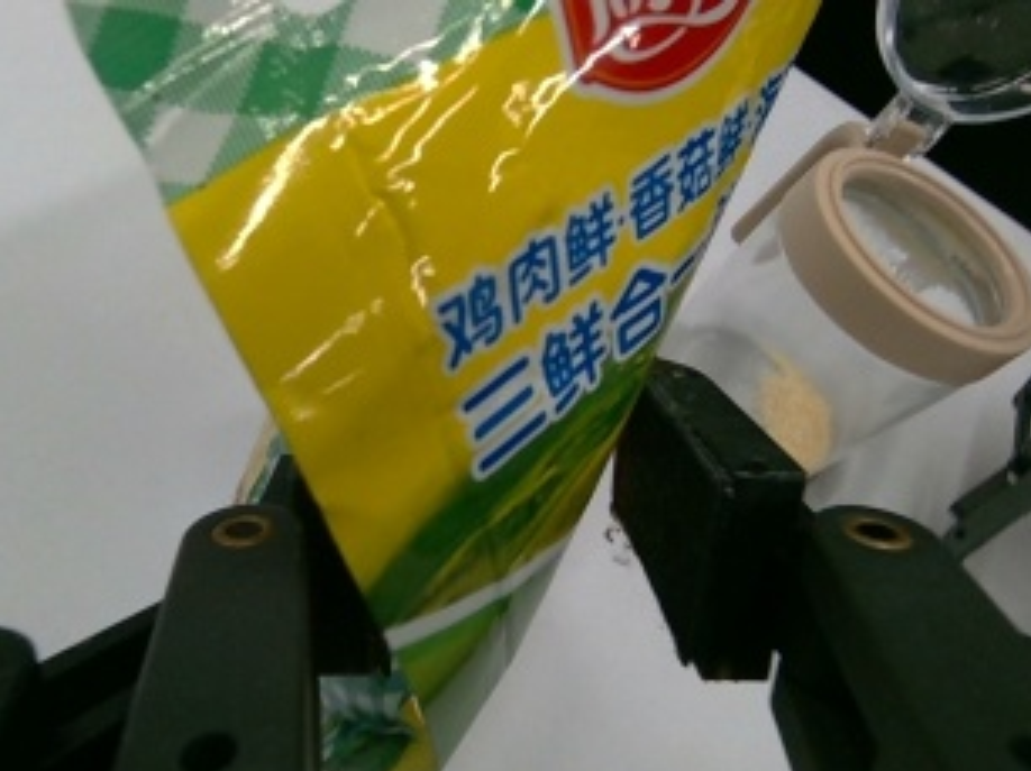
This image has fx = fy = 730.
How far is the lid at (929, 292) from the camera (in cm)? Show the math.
True size ≈ 7.4 cm
Opposite edges: (808, 171), (999, 362)
Apparent size = sqrt((999 - 808)^2 + (362 - 171)^2) = 270 px
Distance from the camera = focal length * true size / apparent size = 730 * 7.4 / 270 = 20.0 cm
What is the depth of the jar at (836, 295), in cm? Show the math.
True size ≈ 7.5 cm
Opposite edges: (759, 224), (944, 396)
Apparent size = sqrt((944 - 759)^2 + (396 - 224)^2) = 253 px
Distance from the camera = focal length * true size / apparent size = 730 * 7.5 / 253 = 21.6 cm
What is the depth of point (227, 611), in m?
0.06
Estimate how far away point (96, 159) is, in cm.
24.7
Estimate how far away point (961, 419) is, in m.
0.33
